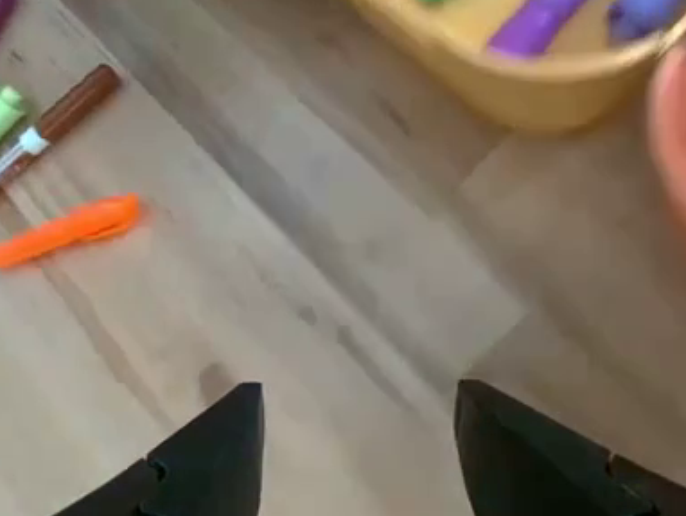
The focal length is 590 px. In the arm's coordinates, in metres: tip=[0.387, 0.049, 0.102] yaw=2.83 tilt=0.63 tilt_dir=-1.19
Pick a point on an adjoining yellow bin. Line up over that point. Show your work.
Adjoining yellow bin: pixel (600, 76)
Spot straight below the gripper: (461, 390)
Offset right in the image ~ 0.045 m
Offset up in the image ~ 0.071 m
Image right, in the arm's axes = (cos(yaw), sin(yaw)) = (cos(2.83), sin(2.83)) = (-0.952, 0.307)
Image up, in the arm's axes = (-sin(yaw), cos(yaw)) = (-0.307, -0.952)
Move = offset right * image right + offset up * image up = 0.045 * (-0.952, 0.307) + 0.071 * (-0.307, -0.952) = (-0.065, -0.054) m
Target = tip + move = (0.387, 0.049) + (-0.065, -0.054) = (0.322, -0.005) m
Distance to move = sqrt((-0.065)**2 + (-0.054)**2) = 0.085 m
Lined up before the move (within 0.02 m)? 0.085 >= 0.02, so no
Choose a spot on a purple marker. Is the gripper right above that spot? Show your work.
Purple marker: pixel (525, 35)
Spot straight below the gripper: (461, 390)
Offset right in the image ~ 0.027 m
Offset up in the image ~ 0.118 m
Image right, in the arm's axes = (cos(yaw), sin(yaw)) = (cos(2.83), sin(2.83)) = (-0.952, 0.307)
Image up, in the arm's axes = (-sin(yaw), cos(yaw)) = (-0.307, -0.952)
Move = offset right * image right + offset up * image up = 0.027 * (-0.952, 0.307) + 0.118 * (-0.307, -0.952) = (-0.062, -0.104) m
Target = tip + move = (0.387, 0.049) + (-0.062, -0.104) = (0.325, -0.055) m
Distance to move = sqrt((-0.062)**2 + (-0.104)**2) = 0.121 m
Lined up (within 0.02 m)? 0.121 >= 0.02, so no
